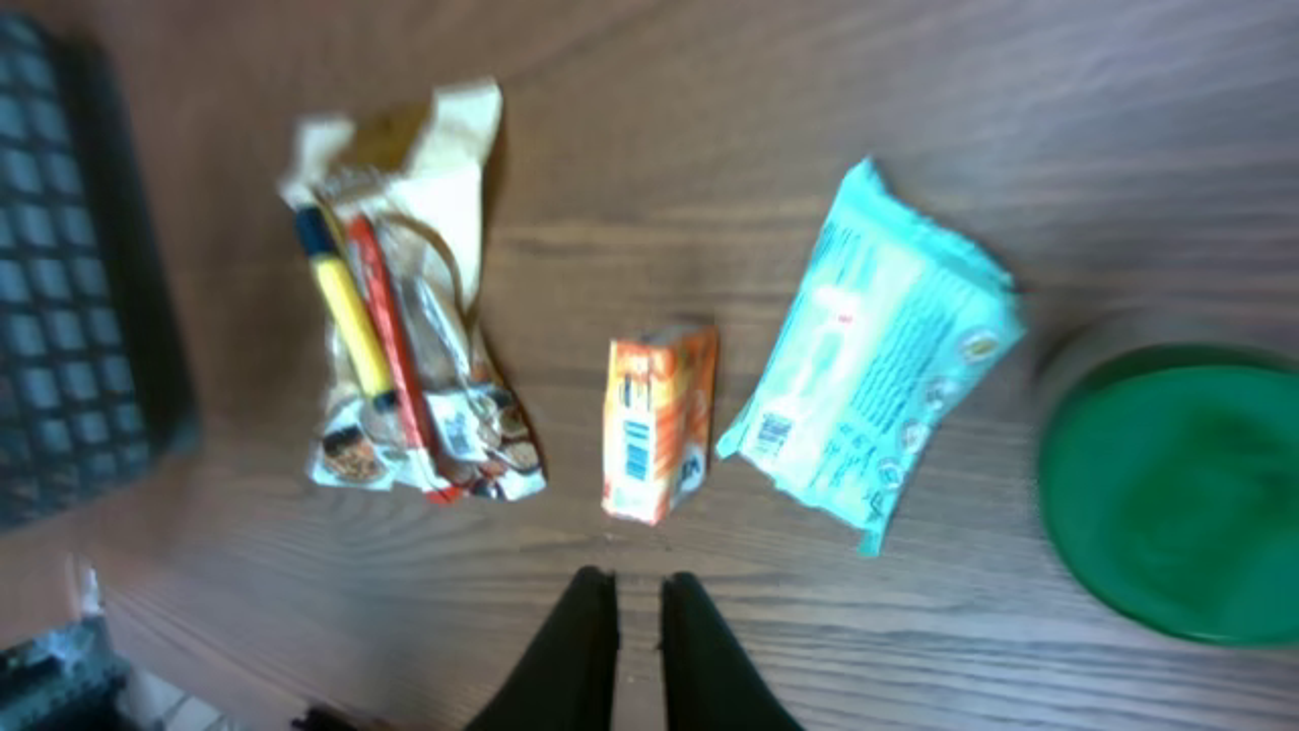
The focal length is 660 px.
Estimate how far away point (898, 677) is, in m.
0.28
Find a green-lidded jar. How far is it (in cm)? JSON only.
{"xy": [1170, 399], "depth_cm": 14.2}
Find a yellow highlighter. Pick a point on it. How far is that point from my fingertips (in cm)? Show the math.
Where the fingertips would meet: pixel (642, 604), depth ≈ 9.5 cm
Yellow highlighter: pixel (350, 313), depth ≈ 33.6 cm
Ahead = object depth - fingertip depth = 33.6 - 9.5 = 24.1 cm
Right of the fingertips ≈ -15.0 cm
Down from the fingertips ≈ -6.0 cm
Distance = sqrt(ahead^2 + right^2 + down^2) = sqrt(24.1^2 + (-15.0)^2 + (-6.0)^2) = 29.0 cm
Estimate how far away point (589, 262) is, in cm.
31.3
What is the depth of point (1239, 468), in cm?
13.9
